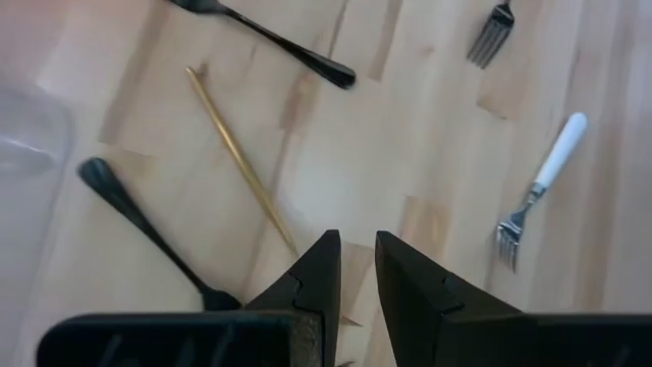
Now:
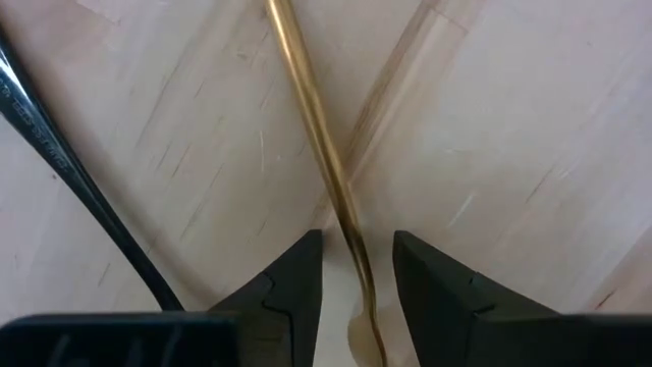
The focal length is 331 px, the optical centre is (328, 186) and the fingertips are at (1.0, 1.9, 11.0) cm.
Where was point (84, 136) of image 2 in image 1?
[149, 211]
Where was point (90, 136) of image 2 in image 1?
[151, 209]
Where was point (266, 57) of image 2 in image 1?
[229, 163]
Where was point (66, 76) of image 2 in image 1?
[139, 187]
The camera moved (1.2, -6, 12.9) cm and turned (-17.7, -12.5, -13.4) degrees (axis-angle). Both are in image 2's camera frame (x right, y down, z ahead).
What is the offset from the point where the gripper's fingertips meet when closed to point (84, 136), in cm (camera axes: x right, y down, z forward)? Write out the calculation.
In image 1: (149, 211)
Lens distortion: small
Corrected for the turn = (149, 211) rotated by (17.7, 12.5, 13.4) degrees = (239, 77)
Parallax in x = 239 − 84 = 155 px
Pixels from centre = 239 − 328 = -89 px
Depth = (focal length × move right − pixels from centre × move ahead) ÷ parallax = (331 × 1.2 − (-89) × 12.9) ÷ 155 = (397.2 − (-1148.1)) ÷ 155 = 1545.3 ÷ 155 = 10.0 cm
Right of the camera = (x − centre x) × depth ÷ focal length = (84 − 328) × 10.0 ÷ 331 = -7.4 cm
Down from the camera = (y − centre y) × depth ÷ focal length = (136 − 186) × 10.0 ÷ 331 = -1.5 cm
From the fingertips = (right, down, depth) − fingertips = (-7.4, -1.5, 10.0) − (1.0, 1.9, 11.0) = (-8.4, -3.4, -1.0) cm
Between the fingers? no
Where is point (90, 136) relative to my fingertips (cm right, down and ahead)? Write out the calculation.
In image 1: (151, 209)
Lens distortion: small
Corrected for the turn = (151, 209) rotated by (17.7, 12.5, 13.4) degrees = (241, 76)
Parallax in x = 241 − 90 = 151 px
Pixels from centre = 241 − 328 = -87 px
Depth = (focal length × move right − pixels from centre × move ahead) ÷ parallax = (331 × 1.2 − (-87) × 12.9) ÷ 151 = (397.2 − (-1122.3)) ÷ 151 = 1519.5 ÷ 151 = 10.1 cm
Right of the camera ≈ -7.4 cm
Down from the camera ≈ -1.6 cm
From the fingertips = (right, down, depth) − fingertips = (-7.4, -1.6, 10.1) − (1.0, 1.9, 11.0) = (-8.4, -3.5, -0.9) cm
Between the fingers? no
